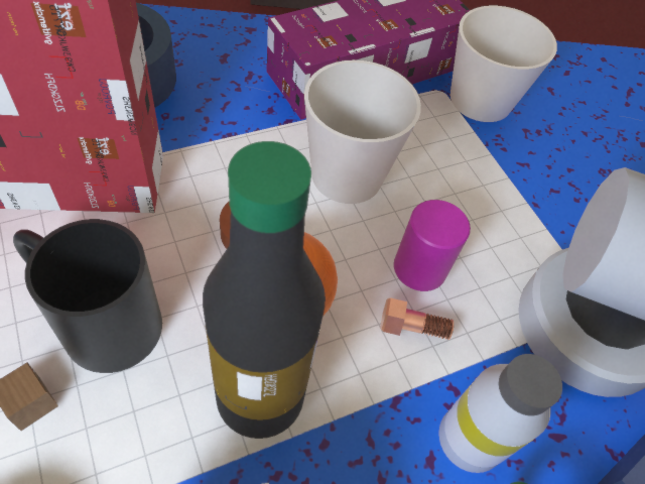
**Question:** Need depth of the bottle near (x=500, y=412) from the camera.
[1] 32 cm
[2] 123 cm
[3] 63 cm
[4] 240 cm
**Answer:** [1] 32 cm

**Question:** Distance from camera to the surface at (x=589, y=9) minus distance to the surface at (x=50, y=198): what is it?
[1] 371 cm
[2] 98 cm
[3] 190 cm
**Answer:** [3] 190 cm

**Question:** Between the surface at (x=493, y=94) and the cylinder near (x=430, y=244), which is at greater depth?
[1] the cylinder near (x=430, y=244)
[2] the surface at (x=493, y=94)
**Answer:** [2] the surface at (x=493, y=94)

**Question:** How far does the bolt near (x=413, y=321) lie from the point of view of this shot?
[1] 89 cm
[2] 42 cm
**Answer:** [2] 42 cm

**Question:** Between the surface at (x=583, y=333) and the surface at (x=526, y=397), which is further from where the shot was taken?
[1] the surface at (x=526, y=397)
[2] the surface at (x=583, y=333)
**Answer:** [2] the surface at (x=583, y=333)

